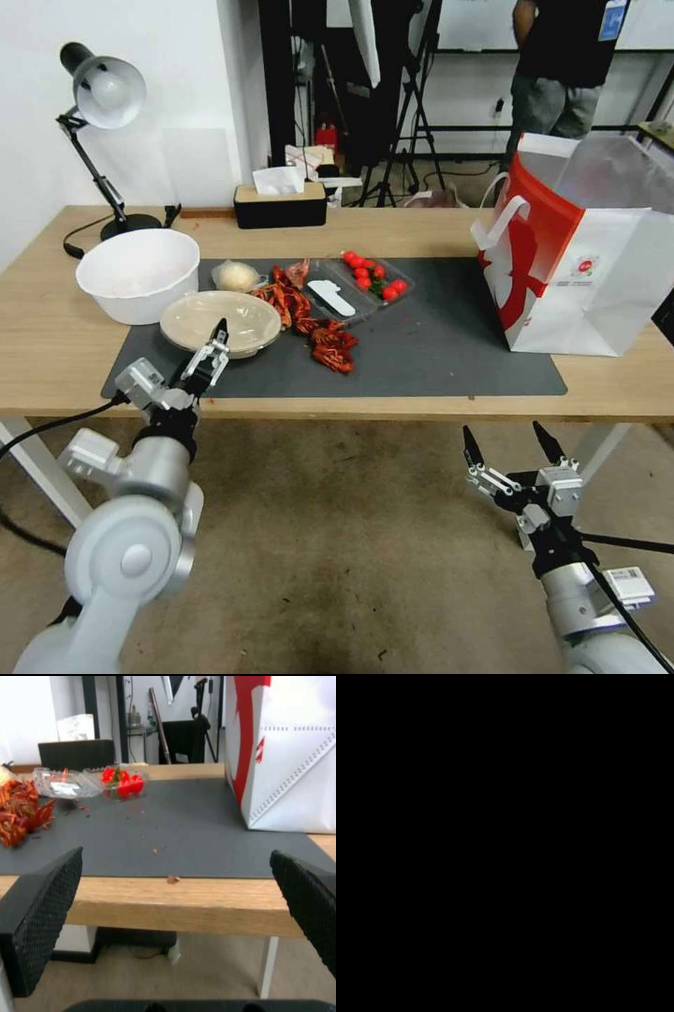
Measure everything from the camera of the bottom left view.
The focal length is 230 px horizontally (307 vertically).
Relative to the camera, pixel (293, 873) is deeper than pixel (39, 955) by 2.9 centimetres.
As the crow flies, pixel (36, 934) to pixel (27, 935) is 0.6 centimetres.
The depth of pixel (60, 885) is 9.2 centimetres.
Seen from the camera, pixel (27, 935) lies at a depth of 6.9 centimetres.
From where the picture was taken, pixel (36, 934) is about 7.5 centimetres away.
Pixel (39, 955) and pixel (60, 885) are 2.3 centimetres apart.
